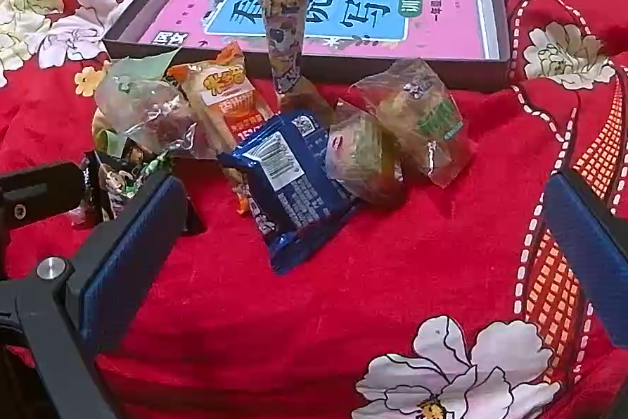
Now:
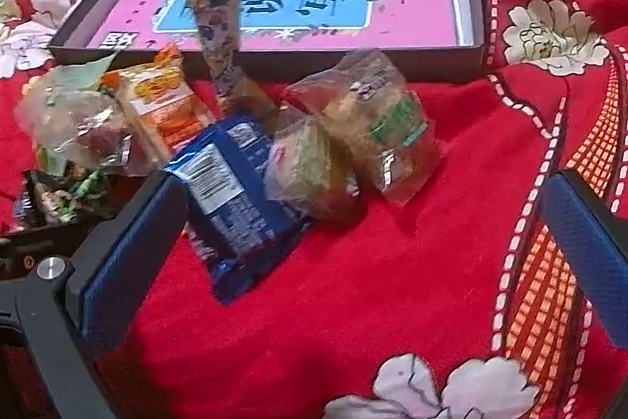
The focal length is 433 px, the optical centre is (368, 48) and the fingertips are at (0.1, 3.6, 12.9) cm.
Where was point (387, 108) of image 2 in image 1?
[432, 107]
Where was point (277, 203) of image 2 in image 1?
[335, 184]
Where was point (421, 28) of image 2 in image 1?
[452, 44]
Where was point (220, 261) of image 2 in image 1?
[280, 235]
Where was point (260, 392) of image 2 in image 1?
[310, 352]
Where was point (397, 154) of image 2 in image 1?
[439, 146]
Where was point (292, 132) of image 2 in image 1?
[347, 125]
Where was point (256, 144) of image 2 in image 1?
[315, 135]
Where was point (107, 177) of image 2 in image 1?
[173, 159]
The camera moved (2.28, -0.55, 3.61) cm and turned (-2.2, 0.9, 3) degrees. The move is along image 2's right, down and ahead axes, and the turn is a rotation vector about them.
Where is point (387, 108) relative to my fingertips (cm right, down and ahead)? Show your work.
Same point in image 1: (432, 107)
Lens distortion: small
Corrected for the turn = (432, 107) rotated by (2.2, -0.9, -3) degrees = (427, 87)
Shift in x = 427 - 387 = 40 px
Pixels from centre = 427 - 368 = 59 px
Depth = (focal length * move right - pixels from centre * move ahead) / shift = (433 * 2.28 - 59 * 3.61) / 40 = (987.24 - 212.99) / 40 = 774.25 / 40 = 19.4 cm
Right of the camera = (x - centre x) * depth / focal length = (387 - 368) * 19.4 / 433 = 0.9 cm
Down from the camera = (y - centre y) * depth / focal length = (108 - 48) * 19.4 / 433 = 2.7 cm
Offset = (right, down, depth) - fingertips = (0.9, 2.7, 19.4) - (0.1, 3.6, 12.9) = (0.8, -0.9, 6.5) cm
Would closing now pinch that exact spot? no
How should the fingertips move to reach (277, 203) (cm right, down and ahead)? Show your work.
Same point in image 1: (335, 184)
Lens distortion: too large to triangulate
Depth by eye ≈ 18.4 cm
Right of the camera ≈ -4.1 cm
Down from the camera ≈ 7.0 cm
Offset = (right, down, depth) - fingertips = (-4.1, 7.0, 18.4) - (0.1, 3.6, 12.9) = (-4.2, 3.4, 5.5) cm
Would closing now pinch that exact spot? no
